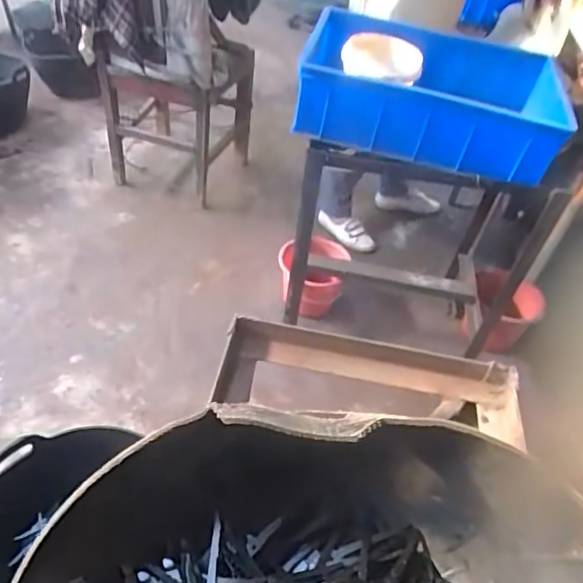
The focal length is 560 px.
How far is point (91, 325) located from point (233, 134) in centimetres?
100.9

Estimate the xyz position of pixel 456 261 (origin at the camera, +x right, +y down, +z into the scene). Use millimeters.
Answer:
(504, -91, 1709)

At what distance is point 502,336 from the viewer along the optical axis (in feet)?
5.669

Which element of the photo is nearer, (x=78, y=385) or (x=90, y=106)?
(x=78, y=385)

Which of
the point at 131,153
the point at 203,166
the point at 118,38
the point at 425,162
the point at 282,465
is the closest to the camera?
the point at 282,465

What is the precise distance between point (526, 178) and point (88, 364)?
117.4cm

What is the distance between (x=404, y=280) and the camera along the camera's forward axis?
158.9cm

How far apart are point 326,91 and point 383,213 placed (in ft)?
4.102

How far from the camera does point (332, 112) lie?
3.552 ft

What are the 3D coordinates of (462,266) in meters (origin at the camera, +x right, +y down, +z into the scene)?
(0.525, -0.078, 1.718)

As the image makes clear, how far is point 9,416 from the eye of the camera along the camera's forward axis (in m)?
1.360

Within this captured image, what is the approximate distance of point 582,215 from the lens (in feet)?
5.393

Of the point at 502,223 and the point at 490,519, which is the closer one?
the point at 490,519

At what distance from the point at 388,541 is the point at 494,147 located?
78.4 cm

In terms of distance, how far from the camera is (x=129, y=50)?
5.340 feet

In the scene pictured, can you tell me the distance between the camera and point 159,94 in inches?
78.57

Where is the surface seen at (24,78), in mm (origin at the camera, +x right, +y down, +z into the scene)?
(-1171, -931, 2431)

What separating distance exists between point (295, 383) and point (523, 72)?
956mm

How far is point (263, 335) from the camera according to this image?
73.5 centimetres

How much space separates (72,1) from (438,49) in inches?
40.70

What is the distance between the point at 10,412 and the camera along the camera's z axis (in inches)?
53.92

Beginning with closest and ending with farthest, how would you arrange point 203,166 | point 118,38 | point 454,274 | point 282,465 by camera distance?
point 282,465 < point 118,38 < point 454,274 < point 203,166

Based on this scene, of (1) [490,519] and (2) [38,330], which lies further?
(2) [38,330]
